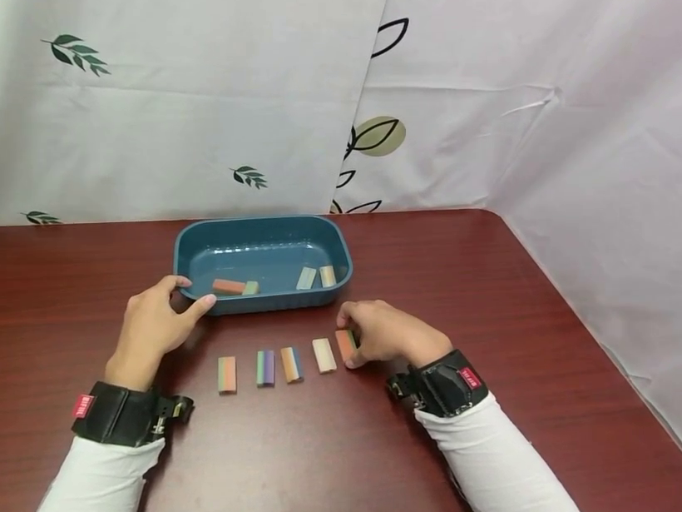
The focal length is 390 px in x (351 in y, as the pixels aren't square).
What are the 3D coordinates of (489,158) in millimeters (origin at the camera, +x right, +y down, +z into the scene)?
(245, -180, 668)

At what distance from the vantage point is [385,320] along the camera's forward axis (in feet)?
1.436

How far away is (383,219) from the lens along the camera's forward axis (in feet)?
2.467

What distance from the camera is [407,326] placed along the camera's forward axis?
423mm

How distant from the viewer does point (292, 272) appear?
0.581 m

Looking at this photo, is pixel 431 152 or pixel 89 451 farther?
pixel 431 152

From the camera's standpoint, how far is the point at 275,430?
1.418 ft

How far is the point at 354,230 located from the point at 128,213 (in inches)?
15.70

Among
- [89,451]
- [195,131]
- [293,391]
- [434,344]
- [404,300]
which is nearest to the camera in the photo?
[89,451]

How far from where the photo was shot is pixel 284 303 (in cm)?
52.0

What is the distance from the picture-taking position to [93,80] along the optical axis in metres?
0.432

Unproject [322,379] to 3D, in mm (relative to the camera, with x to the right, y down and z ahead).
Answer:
(-24, 172, 485)

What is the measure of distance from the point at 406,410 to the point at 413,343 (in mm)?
120

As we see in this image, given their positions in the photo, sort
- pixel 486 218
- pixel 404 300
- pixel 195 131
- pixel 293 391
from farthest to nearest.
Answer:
1. pixel 486 218
2. pixel 404 300
3. pixel 195 131
4. pixel 293 391

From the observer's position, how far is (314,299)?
528 millimetres

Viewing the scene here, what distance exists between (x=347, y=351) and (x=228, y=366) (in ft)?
0.497

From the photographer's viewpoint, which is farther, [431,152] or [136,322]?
[431,152]

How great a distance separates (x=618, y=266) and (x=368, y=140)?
0.381m

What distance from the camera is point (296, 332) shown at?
20.77 inches

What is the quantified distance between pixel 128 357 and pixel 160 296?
0.269 feet

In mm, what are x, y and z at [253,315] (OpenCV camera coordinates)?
(-126, 94, 543)

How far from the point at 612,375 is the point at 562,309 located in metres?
0.112

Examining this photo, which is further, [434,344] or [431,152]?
[431,152]
